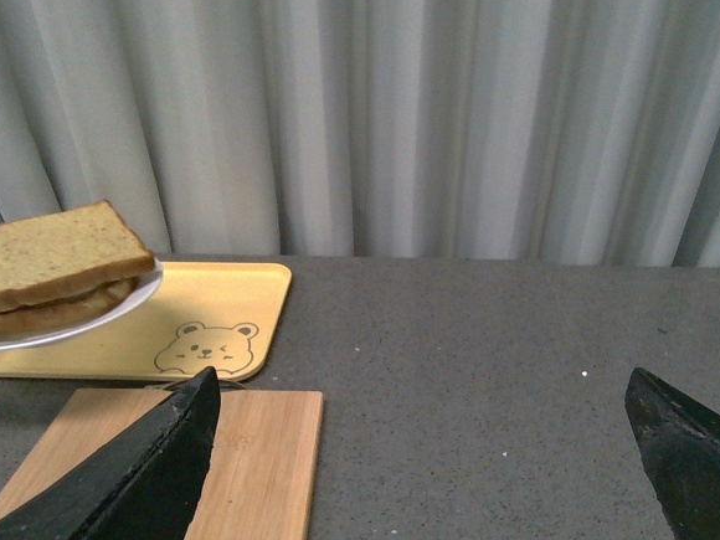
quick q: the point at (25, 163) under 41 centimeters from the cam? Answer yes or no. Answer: No.
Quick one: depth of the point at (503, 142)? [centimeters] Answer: 65.2 centimeters.
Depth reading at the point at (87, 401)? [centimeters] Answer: 47.1 centimeters.
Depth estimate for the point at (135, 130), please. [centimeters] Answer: 65.8 centimeters.
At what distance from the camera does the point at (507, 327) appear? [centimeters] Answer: 58.2 centimeters.
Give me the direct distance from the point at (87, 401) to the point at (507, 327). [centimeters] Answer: 45.0 centimeters.
